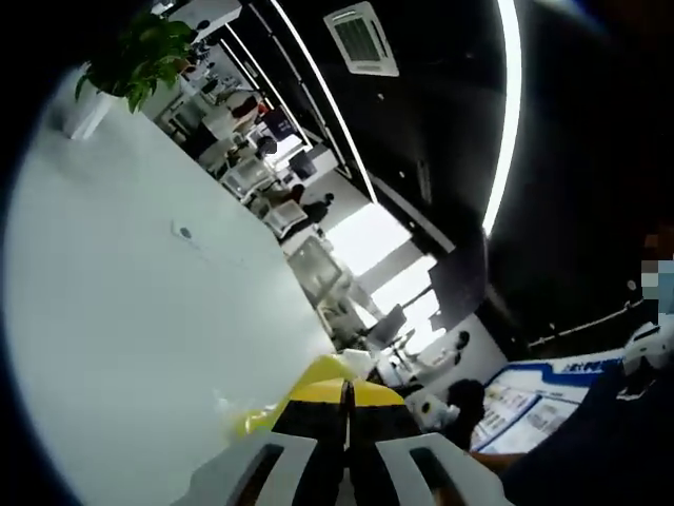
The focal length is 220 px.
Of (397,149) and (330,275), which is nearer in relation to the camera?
(330,275)

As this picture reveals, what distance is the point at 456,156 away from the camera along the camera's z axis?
7.825 ft

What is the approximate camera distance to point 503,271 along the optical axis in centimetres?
294.2

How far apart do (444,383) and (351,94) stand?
5606 mm

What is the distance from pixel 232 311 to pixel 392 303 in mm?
4554

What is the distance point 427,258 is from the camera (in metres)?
4.996

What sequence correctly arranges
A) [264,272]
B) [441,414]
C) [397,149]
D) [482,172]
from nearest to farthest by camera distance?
[441,414] → [264,272] → [482,172] → [397,149]

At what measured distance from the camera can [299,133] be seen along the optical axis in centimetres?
599.8

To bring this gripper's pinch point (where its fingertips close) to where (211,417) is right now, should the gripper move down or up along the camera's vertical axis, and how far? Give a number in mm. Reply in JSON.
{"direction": "down", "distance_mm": 151}

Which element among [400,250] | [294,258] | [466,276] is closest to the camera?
[466,276]

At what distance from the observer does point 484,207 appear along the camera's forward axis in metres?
2.594

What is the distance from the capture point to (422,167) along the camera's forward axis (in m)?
3.175

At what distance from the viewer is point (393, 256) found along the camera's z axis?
5204 mm

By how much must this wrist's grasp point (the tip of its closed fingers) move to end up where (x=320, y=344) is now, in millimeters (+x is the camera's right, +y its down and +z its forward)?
(-104, 211, 694)

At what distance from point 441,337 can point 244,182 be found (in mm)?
4299

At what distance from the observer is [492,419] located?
6.166 ft

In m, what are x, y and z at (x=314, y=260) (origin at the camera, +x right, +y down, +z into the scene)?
(-0.250, -0.105, 1.616)

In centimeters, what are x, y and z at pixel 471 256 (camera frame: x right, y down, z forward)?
(56.3, -8.6, 91.4)

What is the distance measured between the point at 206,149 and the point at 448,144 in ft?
9.869

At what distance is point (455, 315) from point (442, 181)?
2709 millimetres

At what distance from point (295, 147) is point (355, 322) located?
6080 mm

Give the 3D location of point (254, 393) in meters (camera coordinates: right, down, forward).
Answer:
(-0.174, 0.218, 0.345)

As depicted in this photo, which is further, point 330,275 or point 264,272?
point 330,275

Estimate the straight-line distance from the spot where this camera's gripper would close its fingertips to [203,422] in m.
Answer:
0.258

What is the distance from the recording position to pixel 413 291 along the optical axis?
4790 mm

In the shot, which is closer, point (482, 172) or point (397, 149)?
point (482, 172)

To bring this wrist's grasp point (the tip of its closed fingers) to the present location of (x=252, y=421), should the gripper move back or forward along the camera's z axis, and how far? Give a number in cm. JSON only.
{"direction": "forward", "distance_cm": 12.8}
